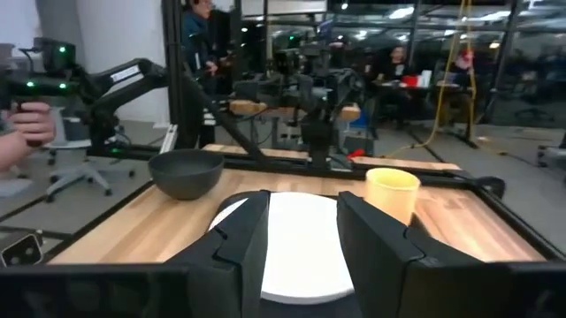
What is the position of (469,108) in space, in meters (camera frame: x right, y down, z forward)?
(2.490, -0.670, 3.783)

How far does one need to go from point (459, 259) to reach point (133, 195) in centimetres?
64.0

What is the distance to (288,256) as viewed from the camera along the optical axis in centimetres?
42.3

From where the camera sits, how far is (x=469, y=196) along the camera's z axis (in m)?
0.65

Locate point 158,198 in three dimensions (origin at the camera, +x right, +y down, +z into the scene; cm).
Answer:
(-25.2, 8.2, 59.4)

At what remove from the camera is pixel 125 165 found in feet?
9.16

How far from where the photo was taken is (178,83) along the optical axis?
0.70 metres

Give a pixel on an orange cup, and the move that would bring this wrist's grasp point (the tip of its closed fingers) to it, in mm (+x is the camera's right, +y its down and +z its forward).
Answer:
[392,191], offset (175, 35, 370)

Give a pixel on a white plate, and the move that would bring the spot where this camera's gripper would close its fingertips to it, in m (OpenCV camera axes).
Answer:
(301, 243), offset (0.021, 0.115, 0.345)

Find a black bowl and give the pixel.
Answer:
(185, 172)

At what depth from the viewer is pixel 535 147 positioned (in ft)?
11.97

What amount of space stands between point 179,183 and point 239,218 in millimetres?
492

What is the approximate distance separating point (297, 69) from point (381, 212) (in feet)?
1.64

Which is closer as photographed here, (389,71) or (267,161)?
(267,161)

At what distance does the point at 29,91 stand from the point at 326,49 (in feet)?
2.19

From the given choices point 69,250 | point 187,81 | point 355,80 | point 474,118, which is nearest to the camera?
point 69,250

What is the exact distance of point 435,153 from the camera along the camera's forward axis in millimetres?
3418

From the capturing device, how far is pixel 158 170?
59.8 centimetres

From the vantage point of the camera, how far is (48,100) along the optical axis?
2.231ft

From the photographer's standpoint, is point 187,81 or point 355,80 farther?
point 355,80
